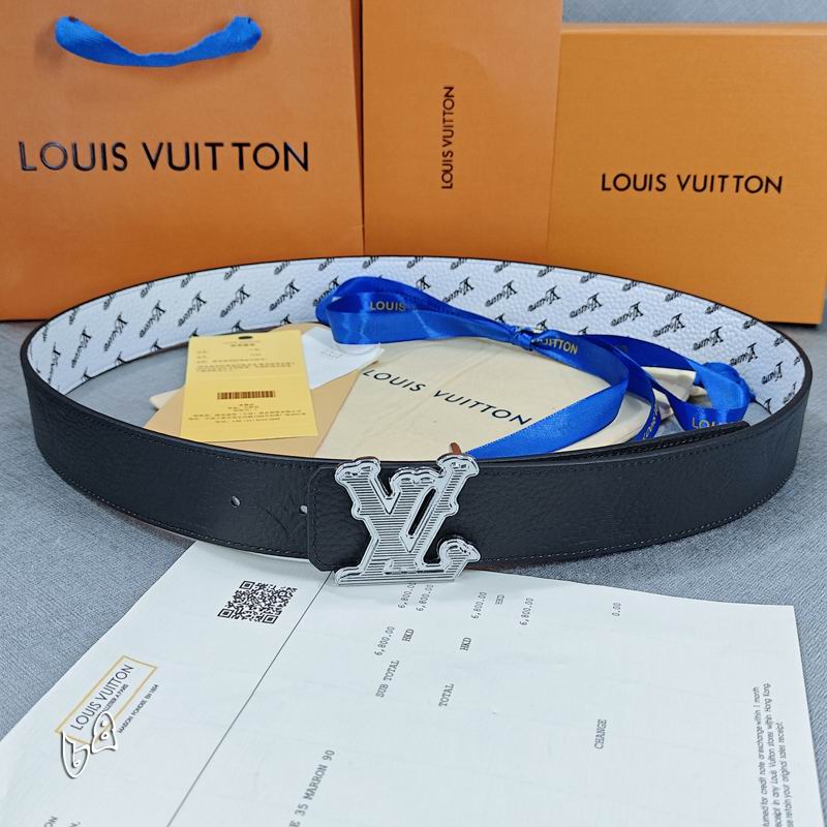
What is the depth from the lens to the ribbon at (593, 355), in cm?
48.2
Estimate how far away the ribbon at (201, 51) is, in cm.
57.0
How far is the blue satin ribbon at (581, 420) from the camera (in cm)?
48.2
